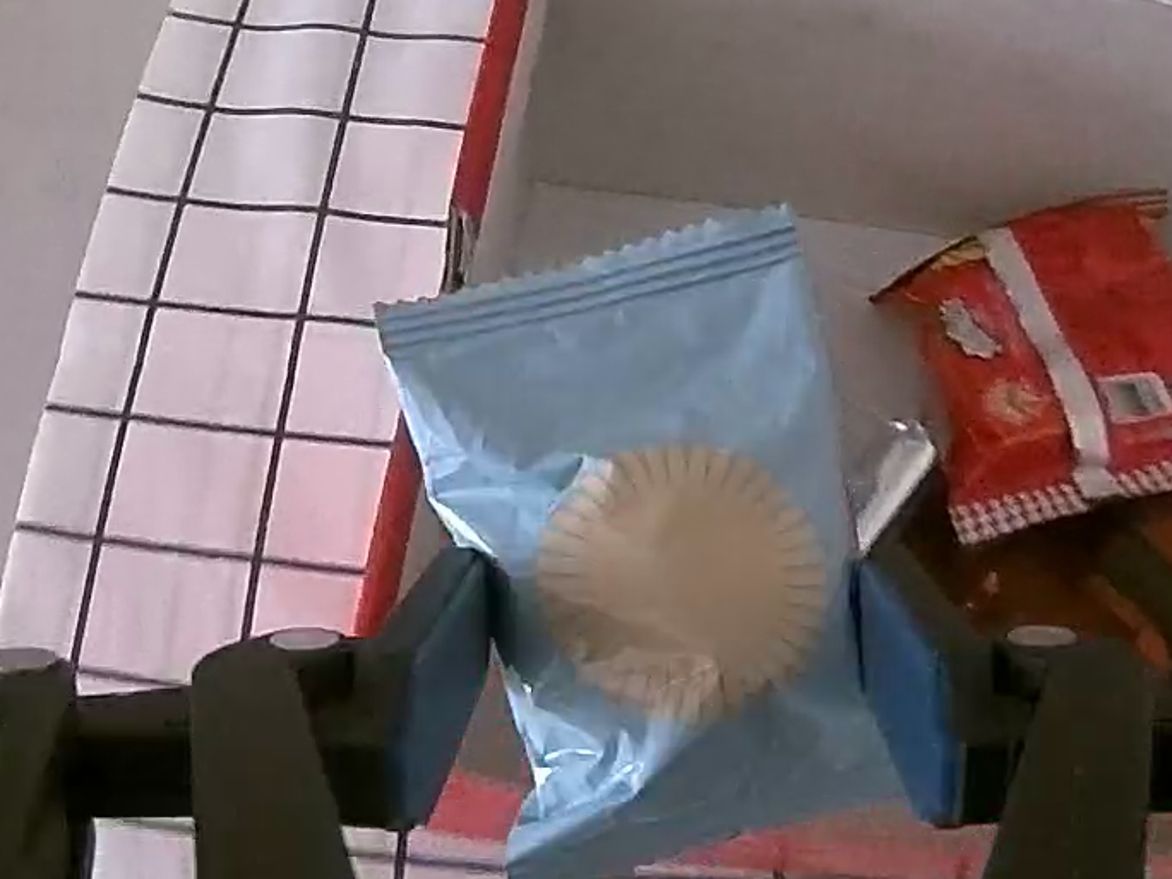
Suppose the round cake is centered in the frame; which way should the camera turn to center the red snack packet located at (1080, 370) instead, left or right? Right
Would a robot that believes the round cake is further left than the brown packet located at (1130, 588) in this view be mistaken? No
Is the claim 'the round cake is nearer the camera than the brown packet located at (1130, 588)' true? Yes
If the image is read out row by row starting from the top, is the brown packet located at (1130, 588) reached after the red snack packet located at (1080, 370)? Yes
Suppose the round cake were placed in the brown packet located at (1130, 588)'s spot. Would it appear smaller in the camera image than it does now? Yes
